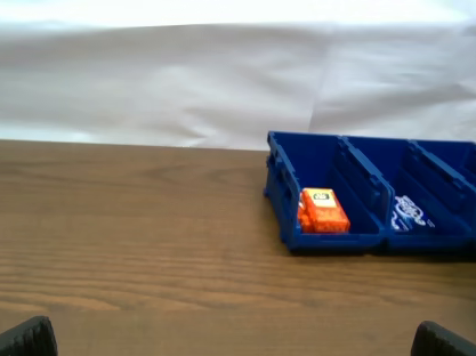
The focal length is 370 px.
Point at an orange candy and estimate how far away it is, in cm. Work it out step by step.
Pixel: (323, 210)
Endpoints: (305, 210), (343, 210)
Span in pixels = 343 - 305 = 38 px
Real span ≈ 4.1 cm
Depth = focal length × real span / span in pixels = 370 × 4.1 / 38 = 39.9 cm
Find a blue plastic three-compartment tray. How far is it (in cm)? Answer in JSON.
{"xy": [319, 158], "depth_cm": 50.2}
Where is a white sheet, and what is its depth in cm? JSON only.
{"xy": [192, 73], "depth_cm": 55.6}
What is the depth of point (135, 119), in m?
0.589
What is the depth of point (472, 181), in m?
0.496
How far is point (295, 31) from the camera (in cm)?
52.5
